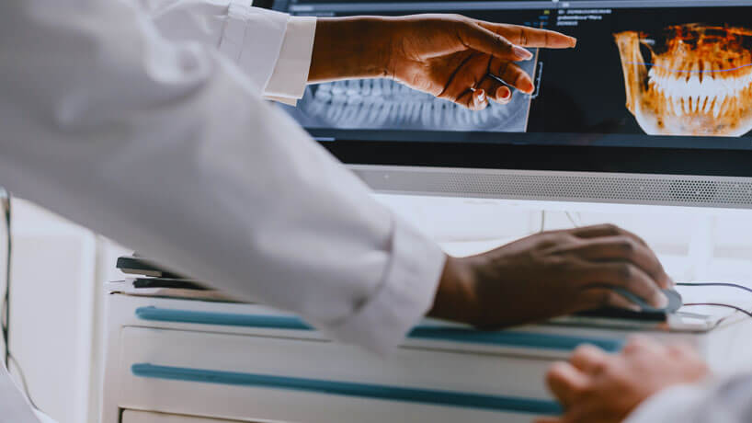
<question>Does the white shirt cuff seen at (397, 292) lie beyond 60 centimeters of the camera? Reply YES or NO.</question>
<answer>YES</answer>
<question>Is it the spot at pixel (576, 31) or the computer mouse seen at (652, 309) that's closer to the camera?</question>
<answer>the computer mouse seen at (652, 309)</answer>
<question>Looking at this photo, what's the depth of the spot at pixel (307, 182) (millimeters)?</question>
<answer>953 millimeters</answer>
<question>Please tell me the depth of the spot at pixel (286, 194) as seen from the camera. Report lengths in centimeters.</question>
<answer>94.6 centimeters</answer>
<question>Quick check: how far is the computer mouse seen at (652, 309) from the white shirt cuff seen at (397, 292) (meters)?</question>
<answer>0.219 meters</answer>
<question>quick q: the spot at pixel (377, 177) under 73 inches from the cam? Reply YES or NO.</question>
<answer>YES</answer>
